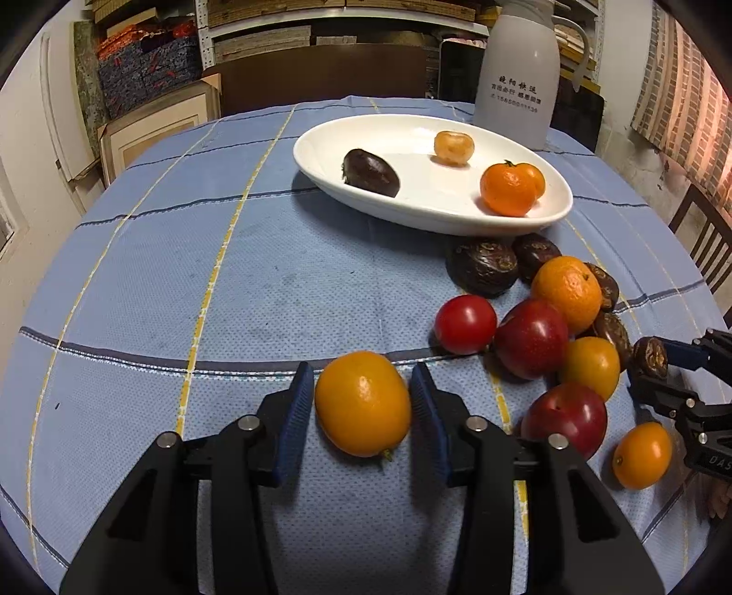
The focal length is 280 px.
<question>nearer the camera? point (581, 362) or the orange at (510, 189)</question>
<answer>Point (581, 362).</answer>
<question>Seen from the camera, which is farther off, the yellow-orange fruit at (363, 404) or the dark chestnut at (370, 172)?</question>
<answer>The dark chestnut.</answer>
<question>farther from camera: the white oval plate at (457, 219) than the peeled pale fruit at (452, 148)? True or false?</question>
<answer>False.</answer>
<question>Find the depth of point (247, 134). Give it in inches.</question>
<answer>14.1 in.</answer>
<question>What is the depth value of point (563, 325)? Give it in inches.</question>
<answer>4.2 in.</answer>
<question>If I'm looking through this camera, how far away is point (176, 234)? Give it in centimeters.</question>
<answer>20.1 cm.</answer>
